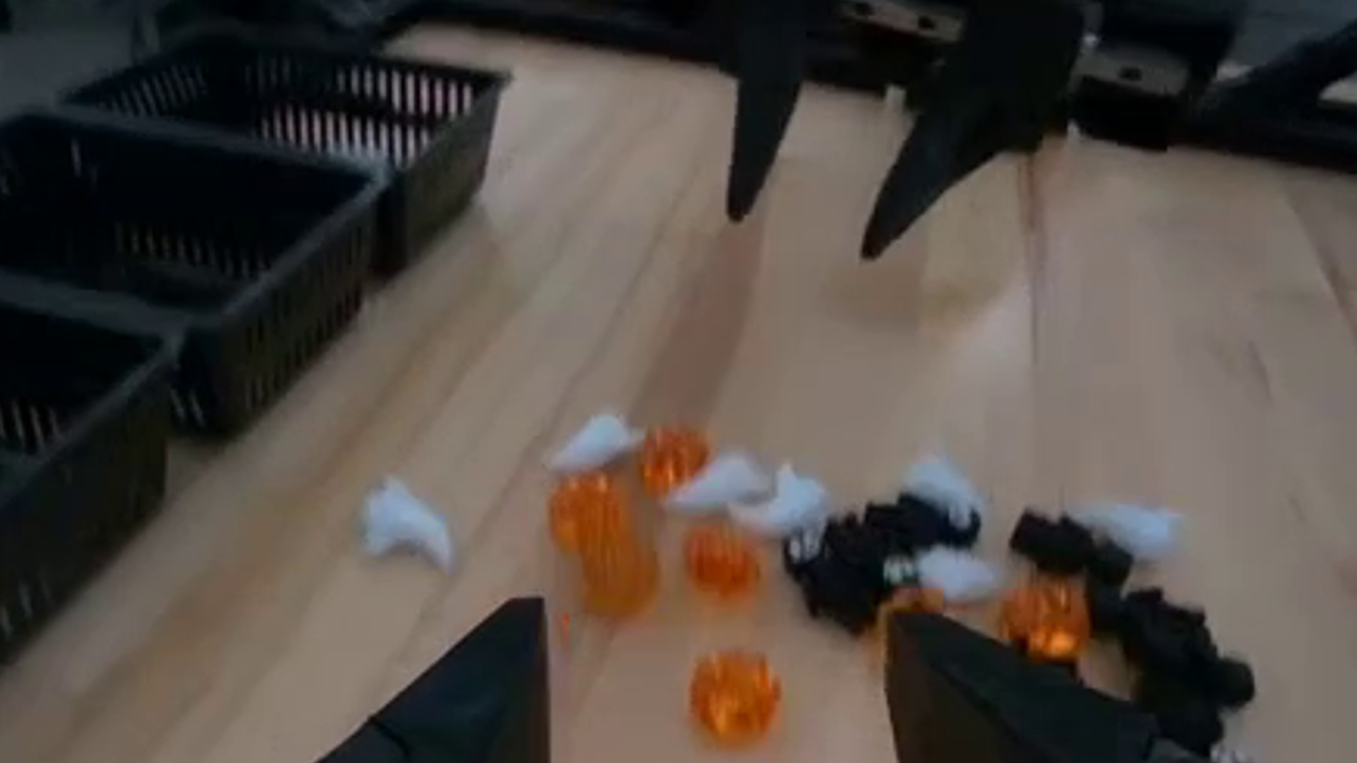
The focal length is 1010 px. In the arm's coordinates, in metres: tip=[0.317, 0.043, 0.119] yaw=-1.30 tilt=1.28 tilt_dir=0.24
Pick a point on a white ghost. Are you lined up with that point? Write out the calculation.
White ghost: pixel (403, 524)
Where the gripper would land if lowered vertically: below the image
Offset right in the image ≈ -0.079 m
Offset up in the image ≈ 0.146 m
Image right, in the arm's axes = (cos(yaw), sin(yaw)) = (cos(-1.30), sin(-1.30)) = (0.267, -0.964)
Image up, in the arm's axes = (-sin(yaw), cos(yaw)) = (0.964, 0.267)
Move = offset right × image right + offset up × image up = -0.079 × (0.267, -0.964) + 0.146 × (0.964, 0.267) = (0.120, 0.115) m
New position = tip + move = (0.317, 0.043) + (0.120, 0.115) = (0.437, 0.158) m
Distance to move = √(0.120² + 0.115²) = 0.166 m
Lined up (within 0.02 m)? 0.166 ≥ 0.02, so no
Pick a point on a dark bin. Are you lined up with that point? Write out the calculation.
Dark bin: pixel (340, 104)
Where the gripper would land if lowered vertically: below the image
Offset right in the image ≈ -0.156 m
Offset up in the image ≈ 0.394 m
Image right, in the arm's axes = (cos(yaw), sin(yaw)) = (cos(-1.30), sin(-1.30)) = (0.267, -0.964)
Image up, in the arm's axes = (-sin(yaw), cos(yaw)) = (0.964, 0.267)
Move = offset right × image right + offset up × image up = -0.156 × (0.267, -0.964) + 0.394 × (0.964, 0.267) = (0.338, 0.256) m
New position = tip + move = (0.317, 0.043) + (0.338, 0.256) = (0.655, 0.299) m
Distance to move = √(0.338² + 0.256²) = 0.424 m
Lined up (within 0.02 m)? 0.424 ≥ 0.02, so no
